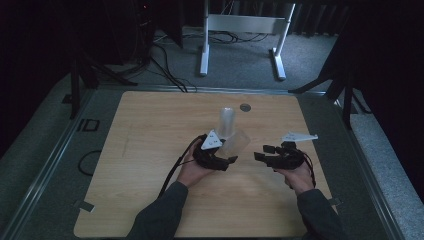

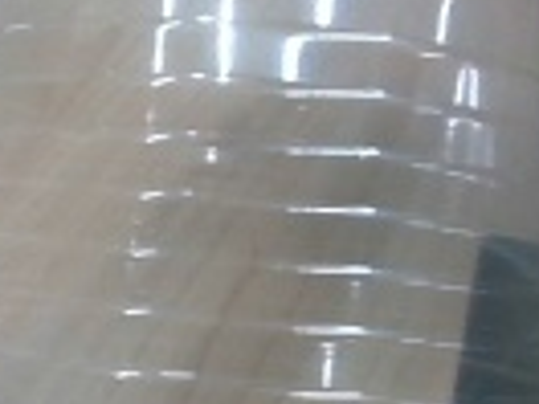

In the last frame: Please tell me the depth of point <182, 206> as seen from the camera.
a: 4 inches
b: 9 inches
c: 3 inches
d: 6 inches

c: 3 inches

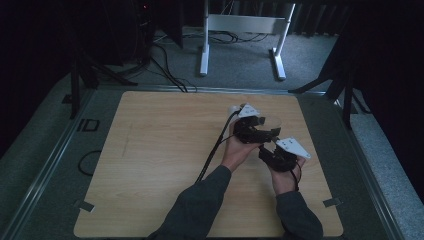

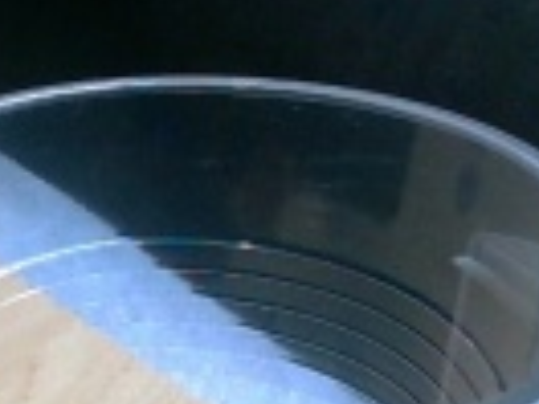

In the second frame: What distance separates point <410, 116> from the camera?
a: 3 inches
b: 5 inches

a: 3 inches

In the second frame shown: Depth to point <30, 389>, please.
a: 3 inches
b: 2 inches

a: 3 inches

